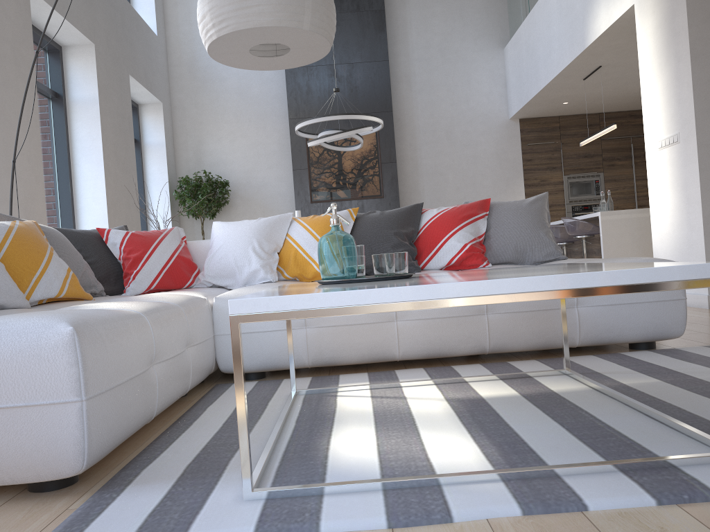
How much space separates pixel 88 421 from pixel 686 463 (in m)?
1.34

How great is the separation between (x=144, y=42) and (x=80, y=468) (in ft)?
25.5

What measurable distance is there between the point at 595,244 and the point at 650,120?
6.72 feet

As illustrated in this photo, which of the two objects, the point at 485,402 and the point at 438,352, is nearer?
the point at 485,402

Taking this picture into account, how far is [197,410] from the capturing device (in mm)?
2251

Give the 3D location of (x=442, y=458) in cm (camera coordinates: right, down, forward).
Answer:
(21, 47, 149)

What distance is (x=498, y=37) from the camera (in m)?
9.17

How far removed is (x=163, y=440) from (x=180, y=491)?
0.50 meters

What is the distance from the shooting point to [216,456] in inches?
65.2

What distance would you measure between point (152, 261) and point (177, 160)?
244 inches

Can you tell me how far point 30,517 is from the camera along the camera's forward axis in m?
1.35

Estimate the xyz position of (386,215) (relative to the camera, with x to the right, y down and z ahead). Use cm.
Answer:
(18, -29, 351)

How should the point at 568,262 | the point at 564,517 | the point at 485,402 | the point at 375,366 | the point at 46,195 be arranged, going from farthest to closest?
the point at 46,195 → the point at 568,262 → the point at 375,366 → the point at 485,402 → the point at 564,517

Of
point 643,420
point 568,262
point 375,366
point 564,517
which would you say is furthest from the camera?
point 568,262

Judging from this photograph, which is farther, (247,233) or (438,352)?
(247,233)

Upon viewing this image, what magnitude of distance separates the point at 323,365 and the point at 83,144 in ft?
15.7

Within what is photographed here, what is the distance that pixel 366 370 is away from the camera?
9.54ft

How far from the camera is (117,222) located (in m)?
6.65

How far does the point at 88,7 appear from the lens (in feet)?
20.7

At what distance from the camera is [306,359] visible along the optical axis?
9.14 feet

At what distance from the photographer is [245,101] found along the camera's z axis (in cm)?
915

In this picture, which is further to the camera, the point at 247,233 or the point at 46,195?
the point at 46,195

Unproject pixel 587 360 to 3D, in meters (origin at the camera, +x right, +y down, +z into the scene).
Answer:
(1.00, 0.41, 2.65)
